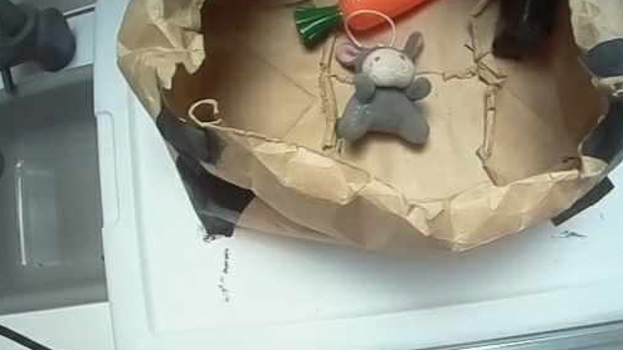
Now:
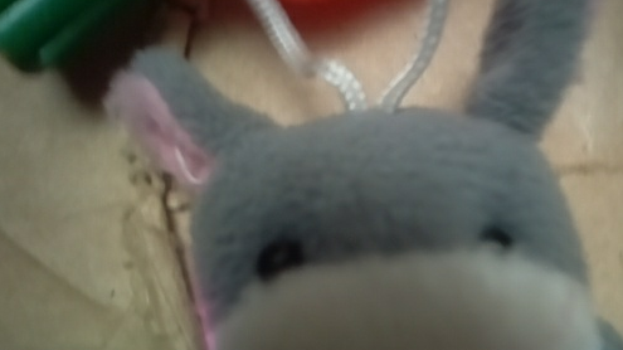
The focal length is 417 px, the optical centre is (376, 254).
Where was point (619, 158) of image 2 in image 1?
[436, 71]
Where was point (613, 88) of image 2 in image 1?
[436, 54]
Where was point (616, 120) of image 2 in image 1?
[436, 62]
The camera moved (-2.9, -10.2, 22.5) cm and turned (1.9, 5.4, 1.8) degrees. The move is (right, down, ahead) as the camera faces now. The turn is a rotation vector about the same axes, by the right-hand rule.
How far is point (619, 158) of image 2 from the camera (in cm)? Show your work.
Same point in image 1: (436, 71)
Lens distortion: too large to triangulate
Depth ≈ 6.7 cm
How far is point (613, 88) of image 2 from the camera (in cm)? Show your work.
Same point in image 1: (436, 54)
Lens distortion: too large to triangulate
Depth ≈ 6.7 cm
